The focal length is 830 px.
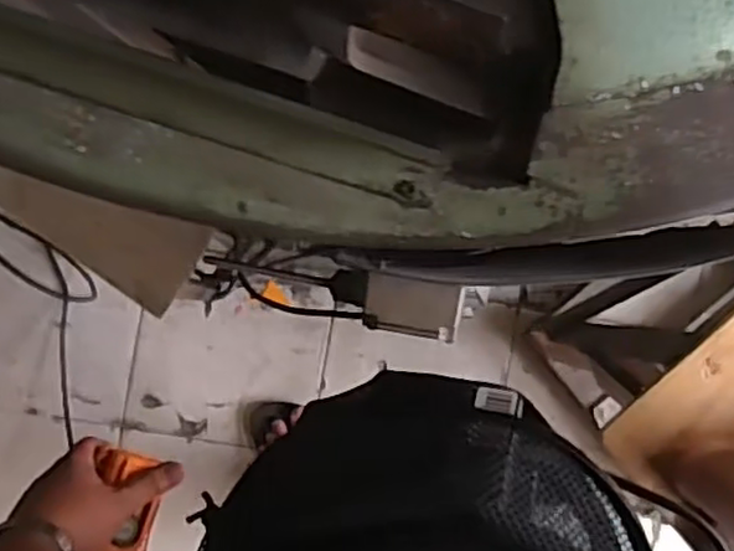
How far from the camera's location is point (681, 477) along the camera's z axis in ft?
2.26

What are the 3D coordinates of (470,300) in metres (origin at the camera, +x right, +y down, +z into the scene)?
(0.167, 0.041, 1.307)

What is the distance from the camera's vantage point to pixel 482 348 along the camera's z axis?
50.45 inches

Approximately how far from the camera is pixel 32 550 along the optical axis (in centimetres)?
54.1

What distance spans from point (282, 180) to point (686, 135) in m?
0.22

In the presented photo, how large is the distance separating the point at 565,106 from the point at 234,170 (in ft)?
0.59

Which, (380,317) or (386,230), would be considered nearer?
(386,230)

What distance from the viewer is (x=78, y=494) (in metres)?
0.60

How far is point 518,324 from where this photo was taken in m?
1.30

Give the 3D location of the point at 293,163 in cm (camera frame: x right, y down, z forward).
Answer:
(-3.8, -5.8, 44.0)

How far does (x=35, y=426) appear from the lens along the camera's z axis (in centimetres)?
127.6

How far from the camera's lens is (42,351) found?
127.3 centimetres

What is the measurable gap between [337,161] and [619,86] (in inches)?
6.20

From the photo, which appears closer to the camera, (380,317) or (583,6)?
(583,6)

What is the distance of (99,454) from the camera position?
0.65 meters

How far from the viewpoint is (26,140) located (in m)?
0.44

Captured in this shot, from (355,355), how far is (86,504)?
2.418 ft

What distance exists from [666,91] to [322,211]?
19.7 cm

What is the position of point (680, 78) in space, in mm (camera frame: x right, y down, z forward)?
(171, -106, 445)

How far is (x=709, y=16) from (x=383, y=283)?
259 mm
